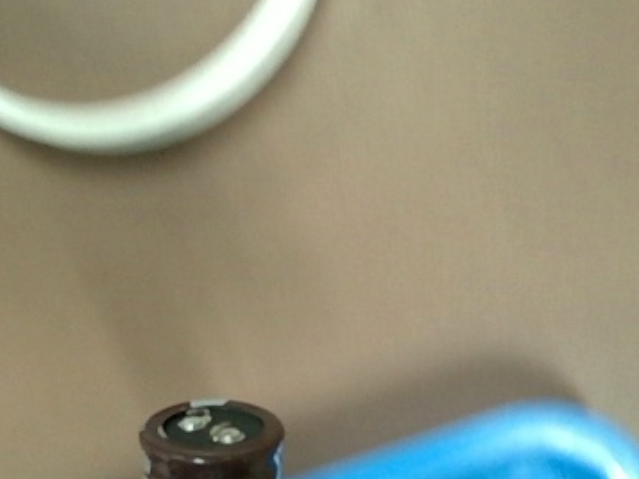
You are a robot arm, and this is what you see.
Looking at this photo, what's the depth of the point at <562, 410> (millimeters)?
I'd estimate 247 mm.

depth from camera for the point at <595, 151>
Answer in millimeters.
I'd estimate 247 mm.

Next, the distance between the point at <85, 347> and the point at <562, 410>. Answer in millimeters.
Around 177 mm, point to point.

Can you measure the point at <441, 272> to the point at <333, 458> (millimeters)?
About 78 mm, straight-line.

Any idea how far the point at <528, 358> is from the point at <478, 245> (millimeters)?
Estimated: 43 mm.

